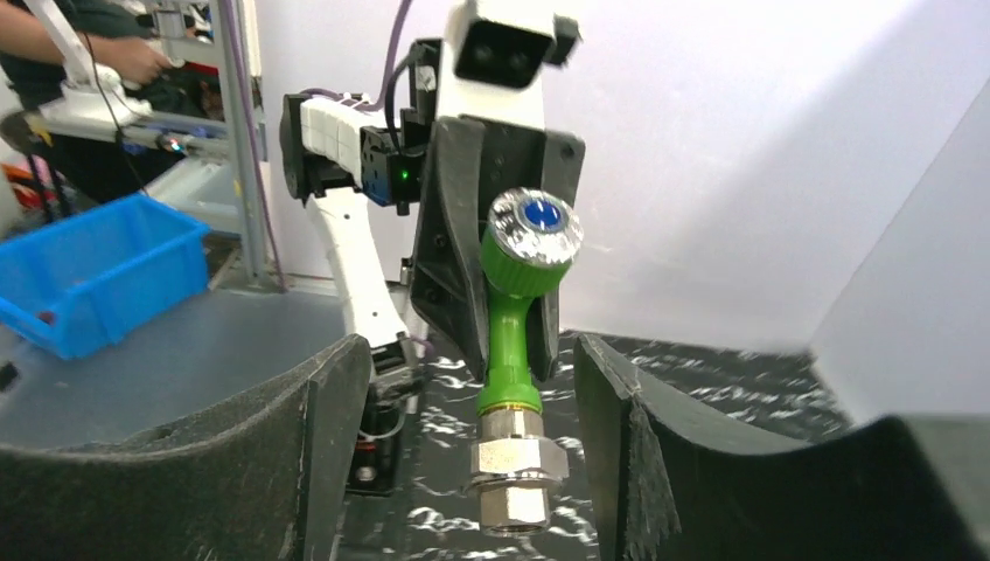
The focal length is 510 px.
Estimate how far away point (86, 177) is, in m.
1.36
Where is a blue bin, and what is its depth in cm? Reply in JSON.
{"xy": [104, 281], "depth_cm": 64.9}
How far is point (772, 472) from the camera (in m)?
0.05
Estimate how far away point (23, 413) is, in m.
0.60
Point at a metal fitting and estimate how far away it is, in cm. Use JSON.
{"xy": [521, 468], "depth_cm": 18.0}
